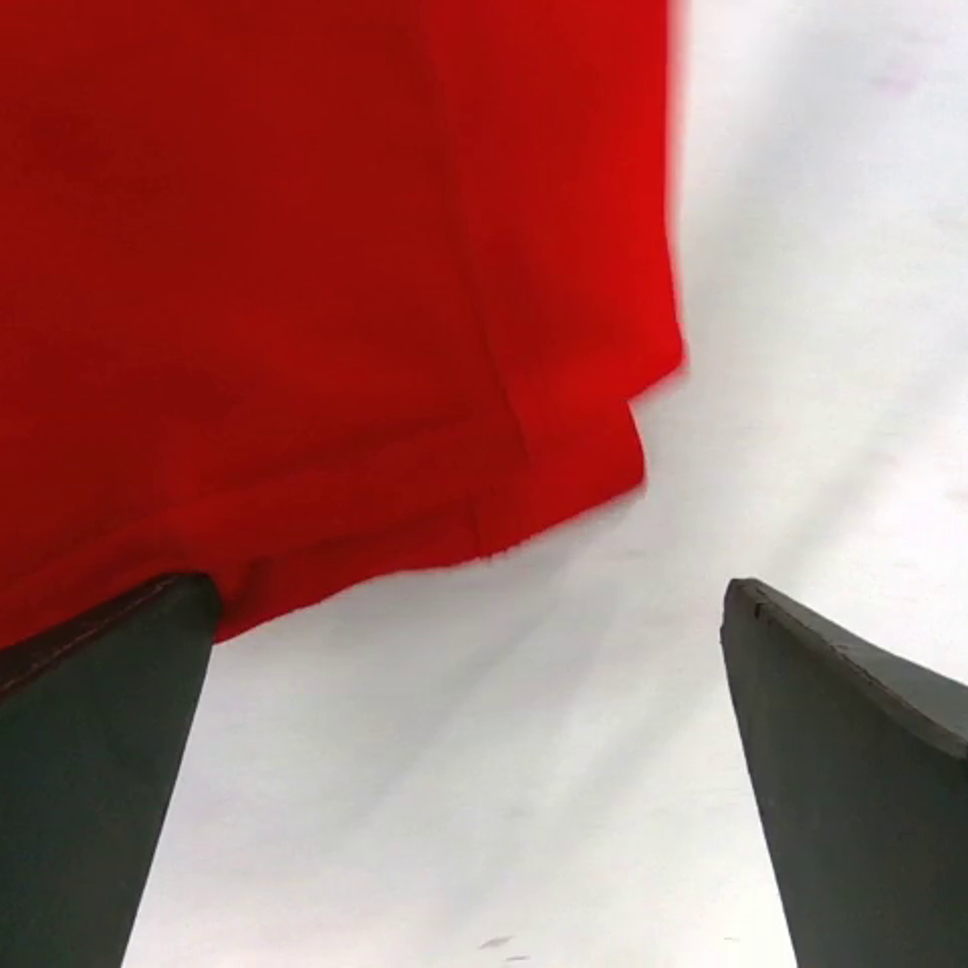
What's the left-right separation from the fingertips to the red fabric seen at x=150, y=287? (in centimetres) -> left 4.4 centimeters
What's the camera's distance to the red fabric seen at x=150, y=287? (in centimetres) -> around 12.4 centimeters
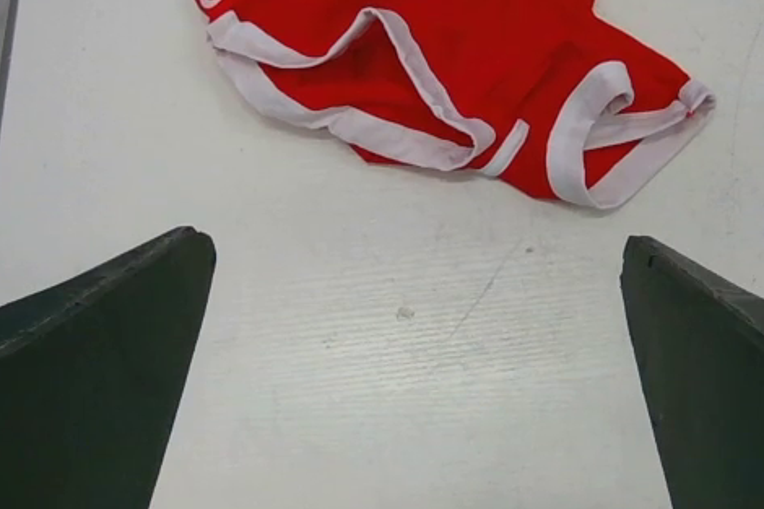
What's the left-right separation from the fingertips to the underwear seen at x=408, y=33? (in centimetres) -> left 1.2 centimeters
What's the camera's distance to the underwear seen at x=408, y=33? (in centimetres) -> around 36.7 centimeters
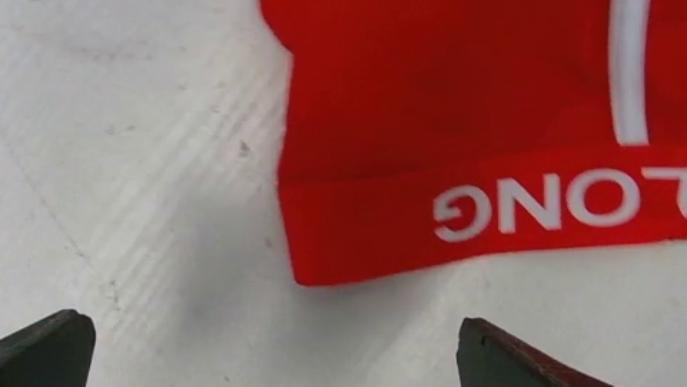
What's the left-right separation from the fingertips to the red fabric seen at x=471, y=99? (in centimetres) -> right 6.4 centimeters
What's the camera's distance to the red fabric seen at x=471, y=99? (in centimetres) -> around 20.7 centimeters
